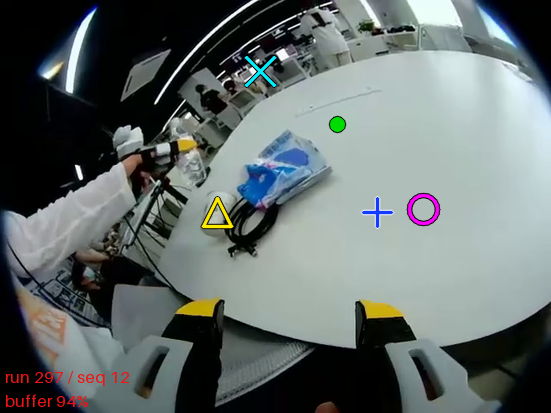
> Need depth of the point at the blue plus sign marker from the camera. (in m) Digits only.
0.205
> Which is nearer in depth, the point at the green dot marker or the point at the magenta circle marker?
point at the magenta circle marker
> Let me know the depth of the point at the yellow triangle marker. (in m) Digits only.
0.332
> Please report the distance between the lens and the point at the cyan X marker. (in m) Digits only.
2.860
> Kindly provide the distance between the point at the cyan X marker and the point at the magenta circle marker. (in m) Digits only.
4.076
